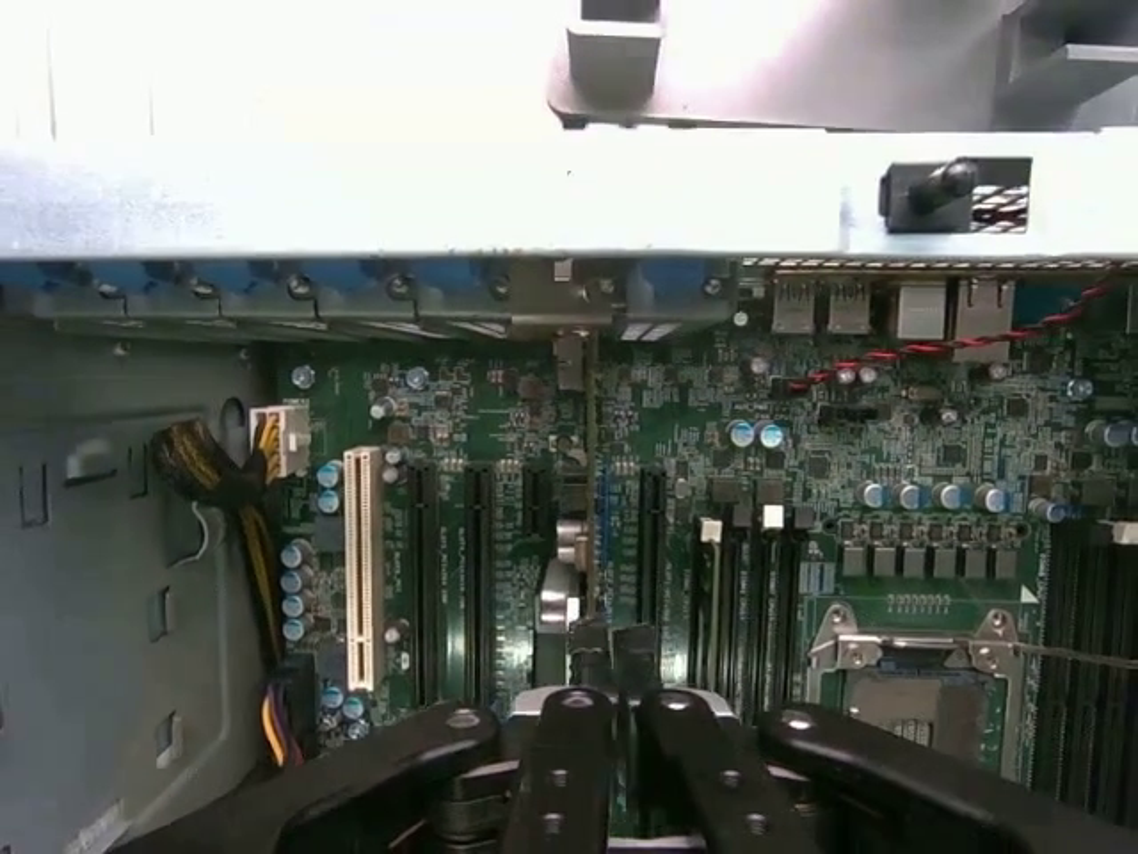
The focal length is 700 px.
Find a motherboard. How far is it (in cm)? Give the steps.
Position in the image: (827, 541)
Opposite edges: (282, 502), (1053, 540)
Span in pixels = sqrt((1053 - 282)**2 + (540 - 502)**2) = 772 px
Real span ~ 27.4 cm
Distance = focal length * real span / span in pixels = 700 * 27.4 / 772 = 24.8 cm
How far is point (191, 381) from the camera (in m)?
0.211
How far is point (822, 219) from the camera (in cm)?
9.3
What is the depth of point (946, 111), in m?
0.245
